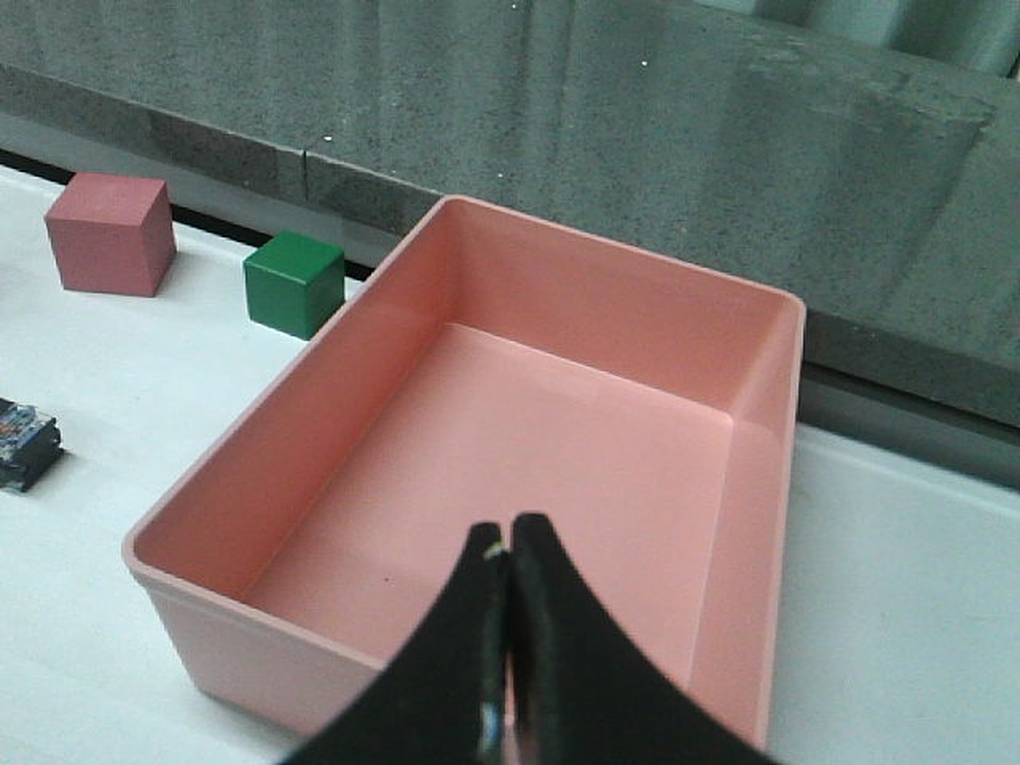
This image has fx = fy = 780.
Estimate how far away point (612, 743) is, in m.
0.062
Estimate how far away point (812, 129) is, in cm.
71.1
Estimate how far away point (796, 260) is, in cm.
52.8
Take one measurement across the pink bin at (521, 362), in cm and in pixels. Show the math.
Physical size ≈ 25.3 cm
Edge pixels: (210, 448), (785, 501)
Apparent size = √((785 − 210)² + (501 − 448)²) = 577 px
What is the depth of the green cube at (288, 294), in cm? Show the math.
Physical size ≈ 6.6 cm
Edge pixels: (278, 328), (307, 237)
Apparent size = √((307 − 278)² + (328 − 237)²) = 96 px
Distance = focal length × physical size / apparent size = 780 × 6.6 / 96 = 53.6 cm
